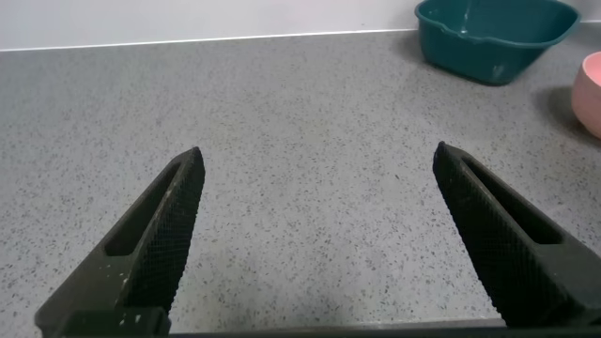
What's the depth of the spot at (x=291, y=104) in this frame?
448 mm.
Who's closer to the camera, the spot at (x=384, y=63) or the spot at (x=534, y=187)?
The spot at (x=534, y=187).
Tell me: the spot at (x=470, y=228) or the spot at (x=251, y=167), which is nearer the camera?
The spot at (x=470, y=228).
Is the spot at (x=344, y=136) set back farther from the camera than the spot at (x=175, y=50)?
Nope.
